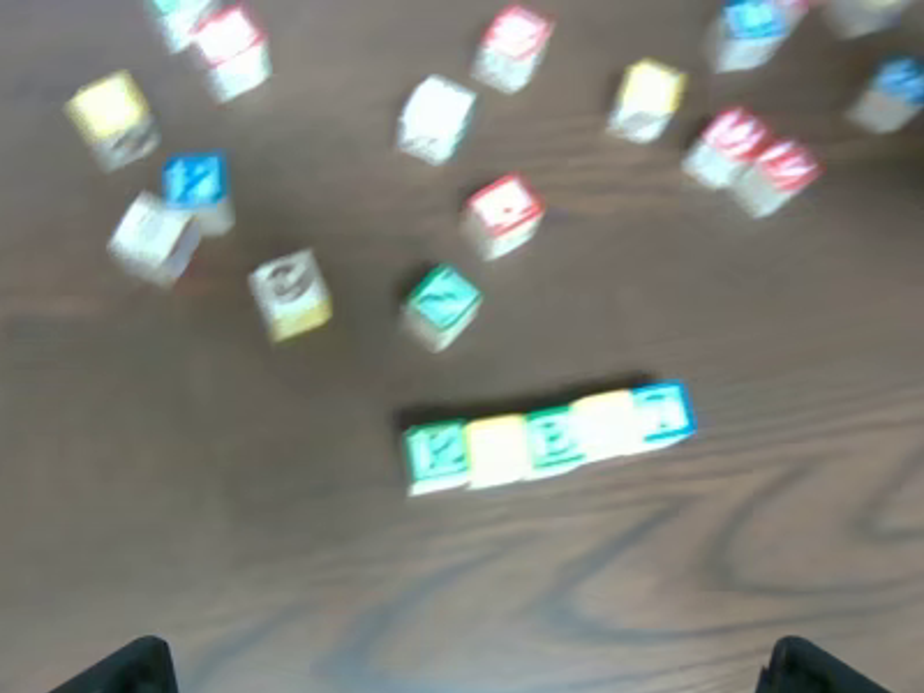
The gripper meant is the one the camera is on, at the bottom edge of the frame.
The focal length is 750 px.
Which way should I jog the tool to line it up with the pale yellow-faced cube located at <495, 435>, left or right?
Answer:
right
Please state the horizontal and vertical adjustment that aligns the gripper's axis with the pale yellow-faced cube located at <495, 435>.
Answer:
right: 1.6 cm / down: 10.8 cm
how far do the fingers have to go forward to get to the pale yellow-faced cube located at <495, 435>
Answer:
27.4 cm
